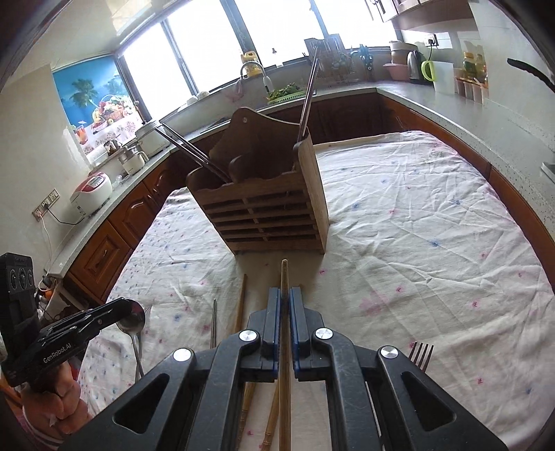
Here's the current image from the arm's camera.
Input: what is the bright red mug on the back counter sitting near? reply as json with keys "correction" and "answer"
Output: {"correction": "the mug on the back counter is green, not red", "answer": "it's near some jars on the right side of the counter"}
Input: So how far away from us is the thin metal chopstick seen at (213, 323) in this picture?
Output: Around 0.24 m.
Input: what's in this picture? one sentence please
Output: a kitchen with a white marble-look surface in front, where a brown wooden holder with long utensils stands behind some loose wooden and metal sticks, with black gripper parts and a hand at the edges.
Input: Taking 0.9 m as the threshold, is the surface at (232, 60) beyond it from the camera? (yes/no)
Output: Yes
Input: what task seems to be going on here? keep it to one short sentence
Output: it looks like long utensils are being sorted into a wooden holder.
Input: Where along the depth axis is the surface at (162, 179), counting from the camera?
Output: I'd estimate 1.27 m.
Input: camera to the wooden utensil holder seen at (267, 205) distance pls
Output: The depth is 0.23 m.
